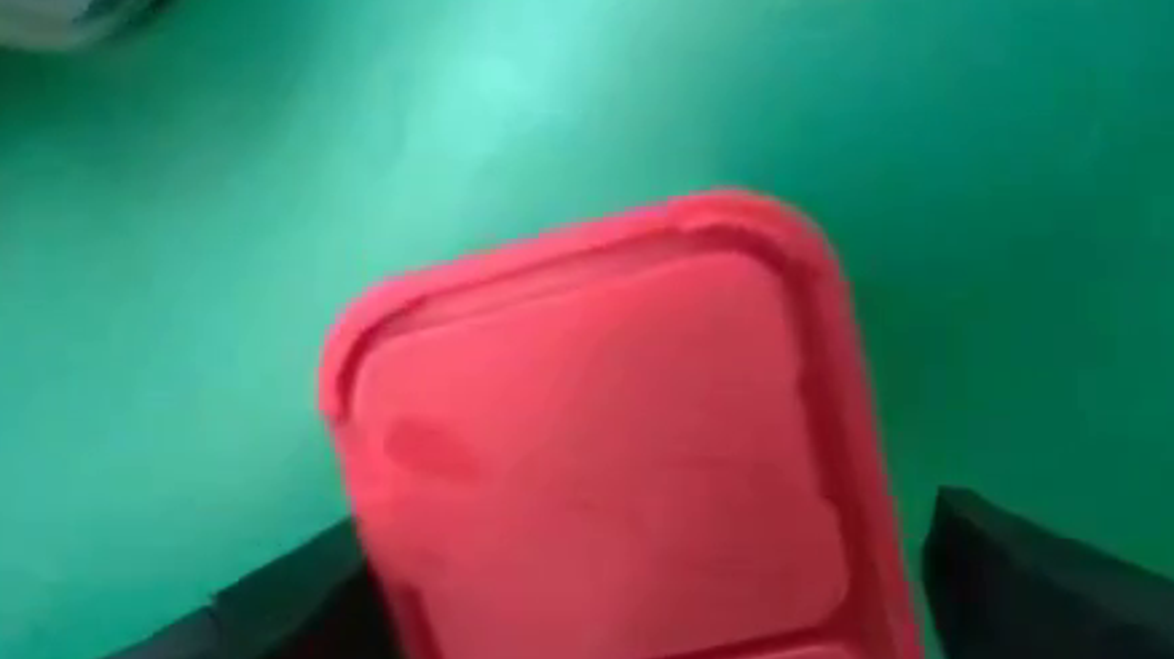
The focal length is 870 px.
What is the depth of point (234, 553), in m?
0.187
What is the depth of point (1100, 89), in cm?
15.6
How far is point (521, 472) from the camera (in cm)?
8.3
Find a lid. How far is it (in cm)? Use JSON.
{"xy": [596, 387], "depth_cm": 8.1}
